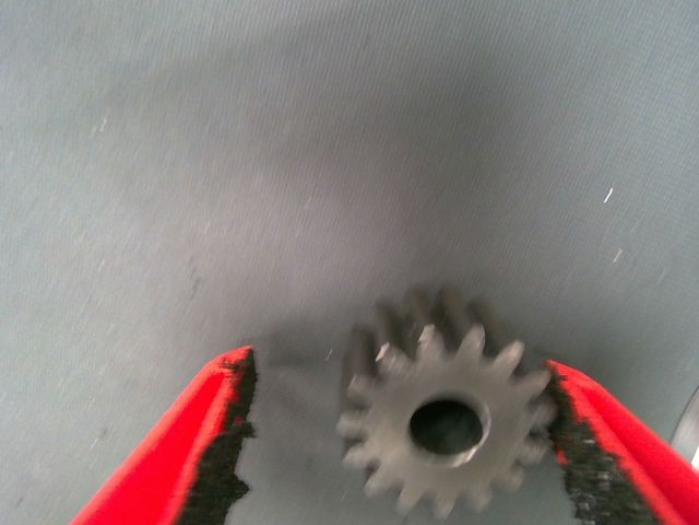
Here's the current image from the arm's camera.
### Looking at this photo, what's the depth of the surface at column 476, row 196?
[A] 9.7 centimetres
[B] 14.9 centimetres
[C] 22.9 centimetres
[A]

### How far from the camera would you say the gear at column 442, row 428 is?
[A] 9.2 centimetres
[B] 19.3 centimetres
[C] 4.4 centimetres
[A]

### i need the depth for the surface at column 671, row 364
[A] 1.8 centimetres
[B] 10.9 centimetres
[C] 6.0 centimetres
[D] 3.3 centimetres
[B]

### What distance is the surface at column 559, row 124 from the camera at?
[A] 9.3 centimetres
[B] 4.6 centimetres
[A]

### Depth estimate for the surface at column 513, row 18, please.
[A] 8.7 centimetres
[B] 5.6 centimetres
[A]

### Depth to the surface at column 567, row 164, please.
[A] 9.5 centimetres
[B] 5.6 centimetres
[A]

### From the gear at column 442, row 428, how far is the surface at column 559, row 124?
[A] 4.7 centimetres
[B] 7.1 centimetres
[B]

